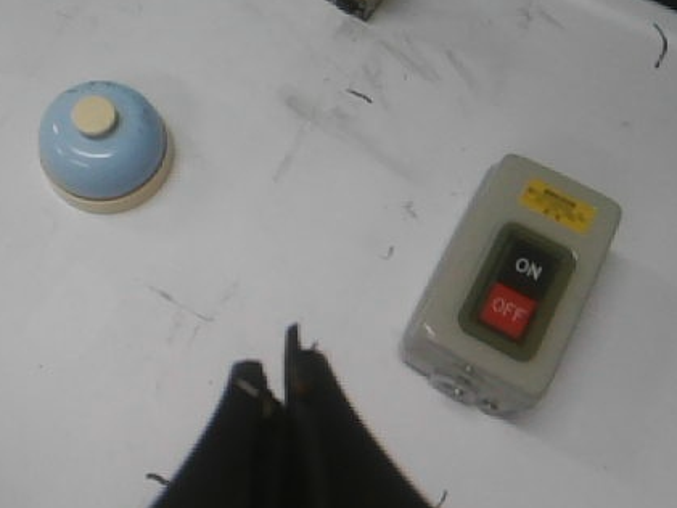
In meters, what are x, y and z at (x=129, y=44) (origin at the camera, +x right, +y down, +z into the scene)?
(-0.109, -0.109, 0.400)

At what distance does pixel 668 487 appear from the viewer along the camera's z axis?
363mm

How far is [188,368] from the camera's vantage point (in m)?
0.354

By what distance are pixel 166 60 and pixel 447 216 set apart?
164 mm

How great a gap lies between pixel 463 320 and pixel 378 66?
0.156m

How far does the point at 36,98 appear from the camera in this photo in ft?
1.261

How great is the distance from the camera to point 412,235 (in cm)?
38.5

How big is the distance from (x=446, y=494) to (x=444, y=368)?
0.183ft

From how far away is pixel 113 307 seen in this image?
0.358 metres

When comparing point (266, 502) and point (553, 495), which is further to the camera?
point (553, 495)

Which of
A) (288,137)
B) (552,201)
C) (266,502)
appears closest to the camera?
(266,502)

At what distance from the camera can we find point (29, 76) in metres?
0.388

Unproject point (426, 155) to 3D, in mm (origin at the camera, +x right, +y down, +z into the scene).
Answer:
(44, -50, 399)

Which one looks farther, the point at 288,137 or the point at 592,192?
the point at 288,137

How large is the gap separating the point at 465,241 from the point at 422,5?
158 mm

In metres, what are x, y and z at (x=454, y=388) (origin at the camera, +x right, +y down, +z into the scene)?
(0.049, 0.057, 0.348)

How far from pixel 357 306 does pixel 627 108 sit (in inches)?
6.95

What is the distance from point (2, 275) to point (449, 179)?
0.716 ft

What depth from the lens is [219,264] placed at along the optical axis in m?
0.370

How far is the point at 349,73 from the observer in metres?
0.408

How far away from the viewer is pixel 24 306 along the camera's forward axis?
0.353 m

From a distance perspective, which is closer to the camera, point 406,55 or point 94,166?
point 94,166

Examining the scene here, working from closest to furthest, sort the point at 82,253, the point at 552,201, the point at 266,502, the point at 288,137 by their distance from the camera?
1. the point at 266,502
2. the point at 552,201
3. the point at 82,253
4. the point at 288,137
